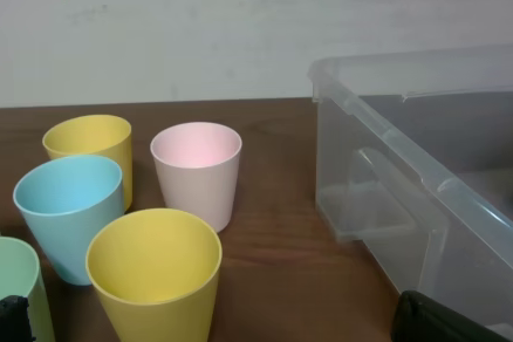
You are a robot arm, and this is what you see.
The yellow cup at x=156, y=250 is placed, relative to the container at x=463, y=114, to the left in this shot.
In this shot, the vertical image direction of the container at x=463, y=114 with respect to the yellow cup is up.
